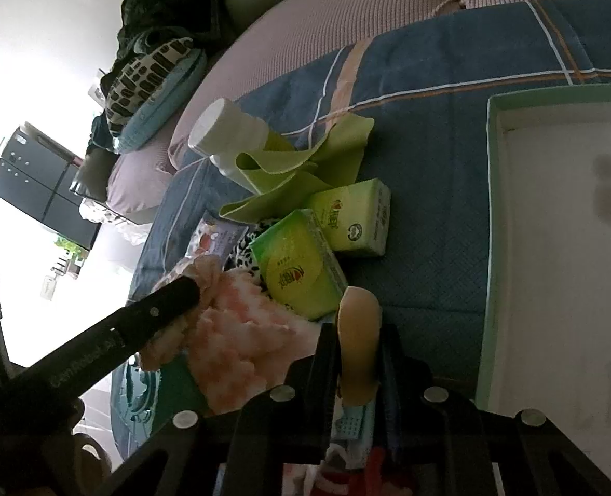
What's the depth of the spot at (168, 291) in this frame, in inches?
6.4 inches

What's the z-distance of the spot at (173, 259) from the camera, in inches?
14.5 inches

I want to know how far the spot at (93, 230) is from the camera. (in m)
3.223 meters

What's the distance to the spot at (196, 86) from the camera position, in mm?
880 millimeters

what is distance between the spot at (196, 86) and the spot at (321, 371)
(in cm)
102.8 centimeters

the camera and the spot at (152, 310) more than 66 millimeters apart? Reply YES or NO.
YES

